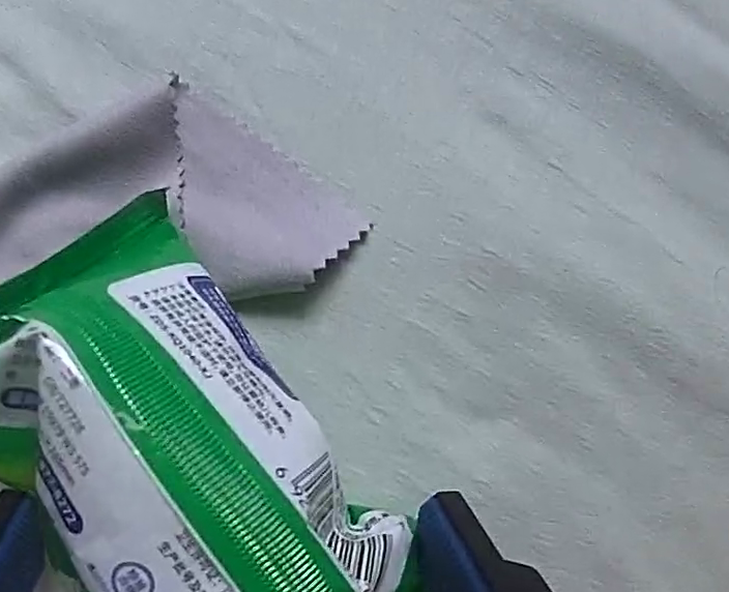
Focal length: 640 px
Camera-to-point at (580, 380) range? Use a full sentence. The point at (580, 380) has a depth from the camera of 13.1 centimeters.
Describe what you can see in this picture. A green and white packet with printed text and a barcode is held between two dark blue and black gripper fingers, above a pale, wrinkled fabric surface with a folded greyish-purple cloth on it.
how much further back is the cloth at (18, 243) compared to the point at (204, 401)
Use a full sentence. Compared with the point at (204, 401), the cloth at (18, 243) is farther from the lens by 3.5 centimeters.
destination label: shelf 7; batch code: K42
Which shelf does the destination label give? The destination label gives shelf 7.
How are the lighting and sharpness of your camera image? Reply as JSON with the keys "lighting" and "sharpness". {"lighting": "dim", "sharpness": "slightly soft"}
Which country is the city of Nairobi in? Nairobi is in Kenya.
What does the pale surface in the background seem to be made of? Wrinkled fabric
